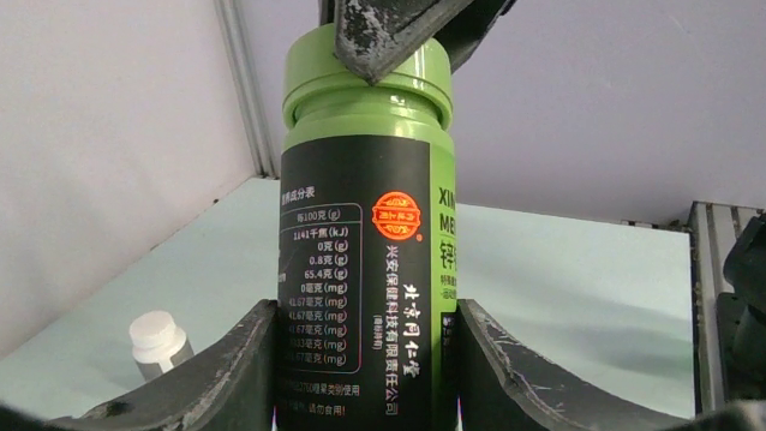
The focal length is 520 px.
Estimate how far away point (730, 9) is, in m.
0.59
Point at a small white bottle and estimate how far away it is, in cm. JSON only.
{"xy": [162, 349], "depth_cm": 47.5}
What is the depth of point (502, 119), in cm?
77.5
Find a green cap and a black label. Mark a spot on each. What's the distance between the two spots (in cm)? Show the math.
Green cap: at (318, 73), depth ≈ 13.2 cm
Black label: at (353, 390), depth ≈ 12.0 cm
Gap in the image plane ≈ 7.8 cm
Depth gap = 13.2 - 12.0 = 1.2 cm
Straight-line distance = √(gap in the image plane² + depth gap²) = √(7.8² + 1.2²) = 7.9 cm
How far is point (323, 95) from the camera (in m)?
0.13
